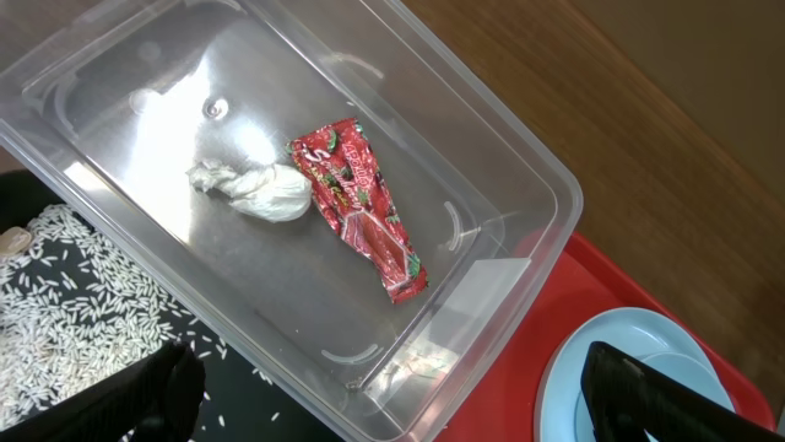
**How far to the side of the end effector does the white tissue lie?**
3.0 in to the left.

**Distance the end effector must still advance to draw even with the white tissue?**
Close to 6.2 in.

